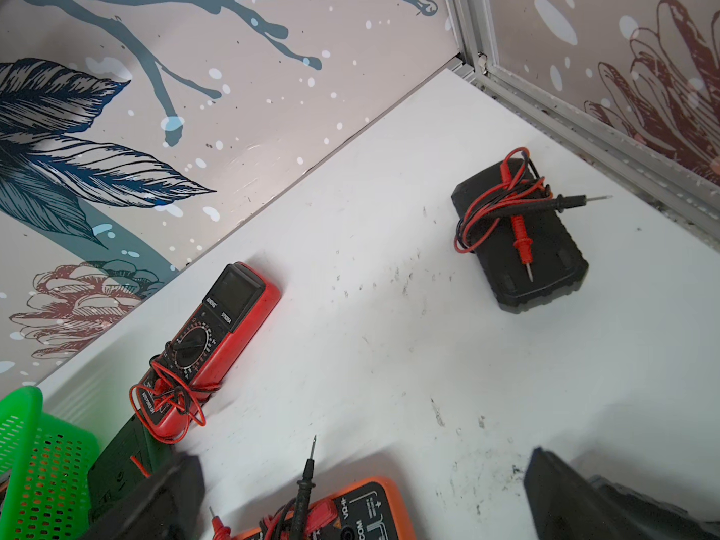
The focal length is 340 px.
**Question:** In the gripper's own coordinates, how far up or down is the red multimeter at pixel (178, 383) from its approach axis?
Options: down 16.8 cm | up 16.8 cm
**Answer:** down 16.8 cm

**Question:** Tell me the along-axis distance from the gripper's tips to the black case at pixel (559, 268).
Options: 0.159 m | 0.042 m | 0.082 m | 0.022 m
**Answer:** 0.159 m

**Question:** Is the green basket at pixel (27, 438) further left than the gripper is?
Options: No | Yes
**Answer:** Yes

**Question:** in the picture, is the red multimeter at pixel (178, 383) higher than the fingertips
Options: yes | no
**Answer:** yes

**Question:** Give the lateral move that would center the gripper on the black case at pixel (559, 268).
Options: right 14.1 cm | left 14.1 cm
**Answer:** right 14.1 cm

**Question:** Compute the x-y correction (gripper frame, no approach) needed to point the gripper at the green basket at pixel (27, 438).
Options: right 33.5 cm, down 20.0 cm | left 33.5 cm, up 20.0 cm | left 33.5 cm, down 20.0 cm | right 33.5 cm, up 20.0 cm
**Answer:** left 33.5 cm, down 20.0 cm

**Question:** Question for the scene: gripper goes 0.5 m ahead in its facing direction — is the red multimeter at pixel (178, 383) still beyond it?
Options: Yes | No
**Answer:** No

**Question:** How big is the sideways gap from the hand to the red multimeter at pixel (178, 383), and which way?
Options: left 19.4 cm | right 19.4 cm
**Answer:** left 19.4 cm

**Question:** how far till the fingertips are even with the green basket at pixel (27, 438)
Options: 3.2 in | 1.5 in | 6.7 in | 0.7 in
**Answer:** 6.7 in

